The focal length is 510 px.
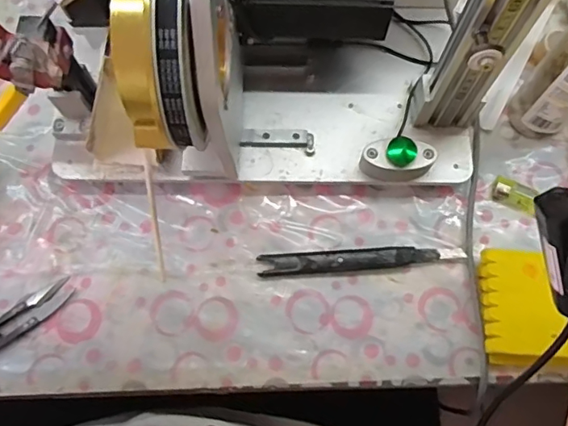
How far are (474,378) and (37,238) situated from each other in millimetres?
368

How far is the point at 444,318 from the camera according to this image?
0.41m

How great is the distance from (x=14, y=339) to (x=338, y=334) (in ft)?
0.82

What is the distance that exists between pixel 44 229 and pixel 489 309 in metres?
0.36

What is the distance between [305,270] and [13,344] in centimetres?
23.2

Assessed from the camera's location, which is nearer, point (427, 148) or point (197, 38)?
point (197, 38)

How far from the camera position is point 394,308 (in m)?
0.41

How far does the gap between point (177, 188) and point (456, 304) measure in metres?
0.25

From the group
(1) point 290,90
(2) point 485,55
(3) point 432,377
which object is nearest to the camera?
(2) point 485,55

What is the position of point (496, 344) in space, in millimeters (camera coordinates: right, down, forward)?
(161, 100, 381)

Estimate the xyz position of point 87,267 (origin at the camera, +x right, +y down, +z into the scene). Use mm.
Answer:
(-159, 44, 421)

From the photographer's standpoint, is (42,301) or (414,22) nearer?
(42,301)

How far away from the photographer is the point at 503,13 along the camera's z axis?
0.985 feet

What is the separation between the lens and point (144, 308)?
1.356 ft

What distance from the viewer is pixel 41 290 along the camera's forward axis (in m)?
0.41

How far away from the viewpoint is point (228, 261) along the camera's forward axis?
1.379ft

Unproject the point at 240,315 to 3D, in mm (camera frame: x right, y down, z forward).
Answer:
(-35, 81, 407)

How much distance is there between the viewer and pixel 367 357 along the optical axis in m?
0.40

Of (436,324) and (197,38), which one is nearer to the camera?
(197,38)

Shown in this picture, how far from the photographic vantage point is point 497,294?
1.272ft

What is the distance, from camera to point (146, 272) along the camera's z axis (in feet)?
1.38

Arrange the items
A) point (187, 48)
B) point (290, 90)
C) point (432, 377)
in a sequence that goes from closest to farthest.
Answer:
point (187, 48)
point (432, 377)
point (290, 90)

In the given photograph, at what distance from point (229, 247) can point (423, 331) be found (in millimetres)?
171
